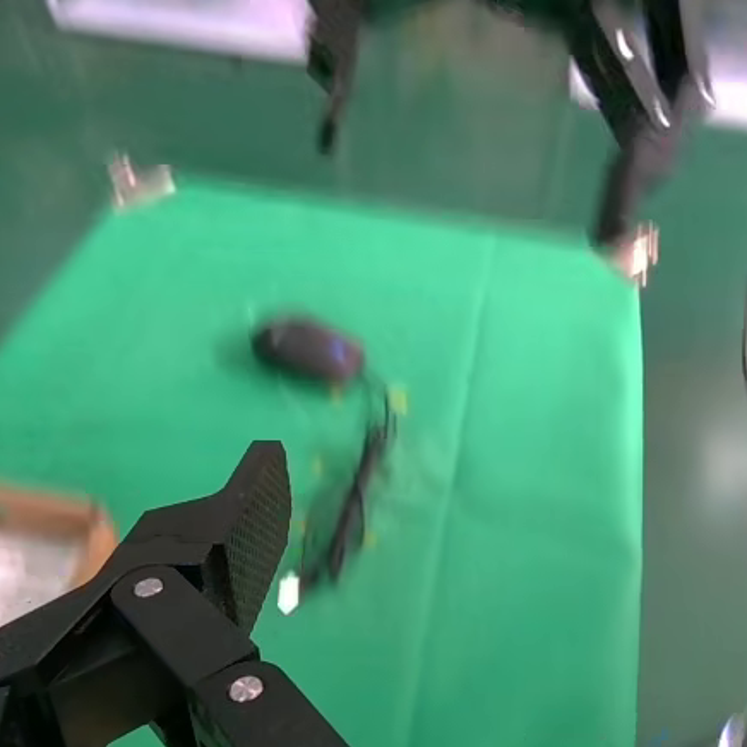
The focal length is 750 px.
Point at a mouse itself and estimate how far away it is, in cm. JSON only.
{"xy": [298, 343], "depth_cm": 66.2}
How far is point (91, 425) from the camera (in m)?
0.613
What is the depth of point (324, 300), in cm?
73.2
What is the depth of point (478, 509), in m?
0.597
